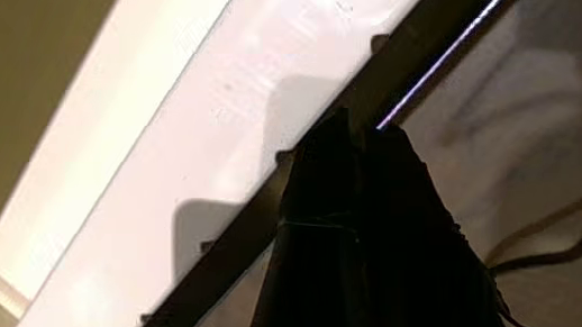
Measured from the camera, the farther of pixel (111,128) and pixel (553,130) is pixel (553,130).
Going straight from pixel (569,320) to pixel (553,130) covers 147 millimeters.
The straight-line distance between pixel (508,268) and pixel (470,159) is 90 millimeters.
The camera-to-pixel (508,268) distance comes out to 577 millimeters.
